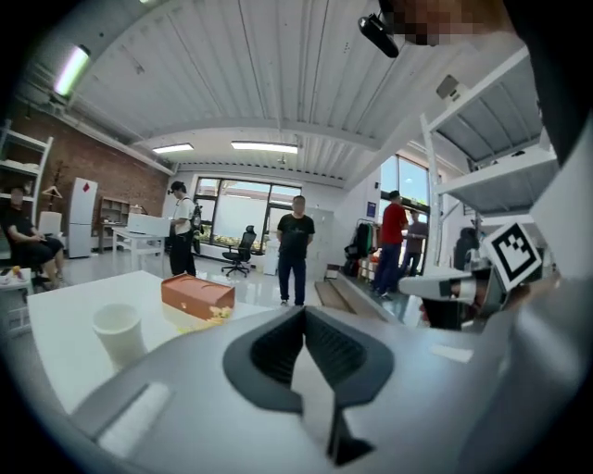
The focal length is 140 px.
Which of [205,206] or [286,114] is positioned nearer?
[286,114]

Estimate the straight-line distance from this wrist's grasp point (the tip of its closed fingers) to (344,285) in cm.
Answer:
301.5

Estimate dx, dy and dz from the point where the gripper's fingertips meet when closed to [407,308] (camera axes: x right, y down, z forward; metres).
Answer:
(1.472, 0.936, 1.436)

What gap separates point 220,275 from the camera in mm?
2566

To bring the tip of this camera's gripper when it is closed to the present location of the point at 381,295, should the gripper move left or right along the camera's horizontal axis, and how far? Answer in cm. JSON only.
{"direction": "right", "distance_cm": 127.7}

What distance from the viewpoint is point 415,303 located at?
1.714 meters

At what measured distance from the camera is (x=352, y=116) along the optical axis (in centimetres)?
154.9

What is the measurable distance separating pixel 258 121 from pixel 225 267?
114.28 inches

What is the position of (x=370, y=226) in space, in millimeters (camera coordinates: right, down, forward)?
(1825, -305, 3455)

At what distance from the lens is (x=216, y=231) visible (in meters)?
3.809

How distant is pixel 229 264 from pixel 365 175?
12.907 ft

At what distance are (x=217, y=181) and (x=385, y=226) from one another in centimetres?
455.5

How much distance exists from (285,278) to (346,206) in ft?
9.637

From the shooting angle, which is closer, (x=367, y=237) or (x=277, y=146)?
(x=277, y=146)

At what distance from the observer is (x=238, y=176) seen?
3.698 meters

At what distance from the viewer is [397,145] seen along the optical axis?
156.7 centimetres

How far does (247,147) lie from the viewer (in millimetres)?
2089

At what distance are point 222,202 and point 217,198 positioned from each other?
0.730ft

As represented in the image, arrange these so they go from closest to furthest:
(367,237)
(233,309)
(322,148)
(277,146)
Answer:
(233,309)
(277,146)
(322,148)
(367,237)

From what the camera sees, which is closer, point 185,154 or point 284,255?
point 284,255

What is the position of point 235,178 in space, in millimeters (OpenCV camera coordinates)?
(-1943, -1793, 3779)

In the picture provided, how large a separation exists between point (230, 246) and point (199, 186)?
246.7cm

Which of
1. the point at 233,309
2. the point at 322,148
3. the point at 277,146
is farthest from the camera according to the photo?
the point at 322,148

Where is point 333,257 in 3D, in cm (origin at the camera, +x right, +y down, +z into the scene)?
(90.6, 56.1, 383.8)

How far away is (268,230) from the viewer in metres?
3.958

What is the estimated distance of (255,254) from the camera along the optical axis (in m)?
3.655

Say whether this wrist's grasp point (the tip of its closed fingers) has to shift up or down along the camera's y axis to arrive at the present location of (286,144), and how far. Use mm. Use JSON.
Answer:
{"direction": "up", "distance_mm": 1573}
